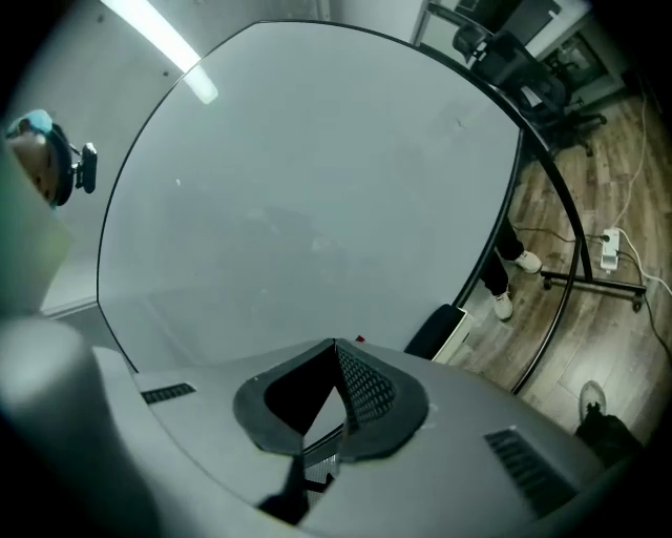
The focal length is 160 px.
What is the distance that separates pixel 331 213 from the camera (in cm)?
18.1

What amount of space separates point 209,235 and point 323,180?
17.1 centimetres

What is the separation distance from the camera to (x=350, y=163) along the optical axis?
0.579ft

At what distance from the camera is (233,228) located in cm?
18.2

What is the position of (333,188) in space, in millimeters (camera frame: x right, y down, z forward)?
(-4, -93, 179)

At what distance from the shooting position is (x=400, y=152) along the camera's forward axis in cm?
17.4

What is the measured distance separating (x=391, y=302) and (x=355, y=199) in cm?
13.3

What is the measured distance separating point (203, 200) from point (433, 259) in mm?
328

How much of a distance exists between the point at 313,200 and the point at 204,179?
0.583 ft

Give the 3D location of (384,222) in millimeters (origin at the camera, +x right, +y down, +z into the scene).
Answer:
(58, -53, 182)

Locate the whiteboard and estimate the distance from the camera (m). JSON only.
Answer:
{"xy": [315, 189], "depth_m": 0.179}

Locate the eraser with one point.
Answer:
(438,331)

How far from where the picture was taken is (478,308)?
794mm

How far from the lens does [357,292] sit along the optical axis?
0.188m

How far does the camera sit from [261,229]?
182mm

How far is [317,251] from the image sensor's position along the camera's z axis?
0.184 meters
